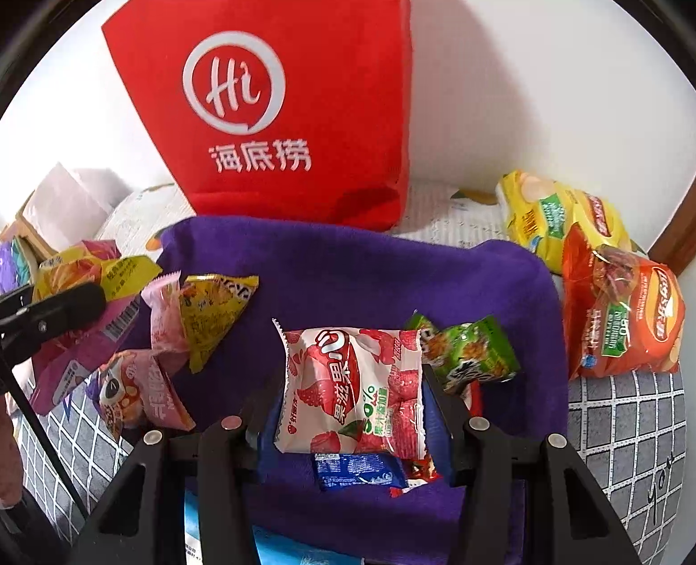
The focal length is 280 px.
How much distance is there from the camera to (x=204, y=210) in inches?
10.23

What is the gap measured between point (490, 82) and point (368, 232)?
0.20m

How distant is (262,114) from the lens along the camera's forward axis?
158mm

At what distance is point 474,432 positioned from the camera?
6.7 centimetres

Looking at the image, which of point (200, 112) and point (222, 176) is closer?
point (200, 112)

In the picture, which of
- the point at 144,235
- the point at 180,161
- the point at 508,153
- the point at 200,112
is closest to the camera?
the point at 200,112

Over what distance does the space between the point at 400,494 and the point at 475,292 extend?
0.487 ft

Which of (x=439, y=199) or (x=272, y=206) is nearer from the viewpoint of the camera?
(x=272, y=206)

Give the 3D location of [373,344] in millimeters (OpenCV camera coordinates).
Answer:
(11, 26, 114)

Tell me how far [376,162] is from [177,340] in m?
0.19

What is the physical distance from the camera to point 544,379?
13.1 centimetres

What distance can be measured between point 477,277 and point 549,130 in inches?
8.10

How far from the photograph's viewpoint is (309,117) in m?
0.16

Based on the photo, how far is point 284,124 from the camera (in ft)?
0.54

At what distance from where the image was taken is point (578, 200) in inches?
7.42

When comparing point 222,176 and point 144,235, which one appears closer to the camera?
point 222,176

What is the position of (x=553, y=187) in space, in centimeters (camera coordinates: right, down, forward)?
(19.5, -9.5, 19.9)

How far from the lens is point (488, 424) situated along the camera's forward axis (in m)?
0.07

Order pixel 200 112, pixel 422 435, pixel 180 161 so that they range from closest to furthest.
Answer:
pixel 422 435, pixel 200 112, pixel 180 161

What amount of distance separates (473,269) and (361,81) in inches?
5.88

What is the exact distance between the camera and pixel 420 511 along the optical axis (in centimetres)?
12.1

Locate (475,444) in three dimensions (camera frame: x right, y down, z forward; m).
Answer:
(0.037, 0.047, 0.064)
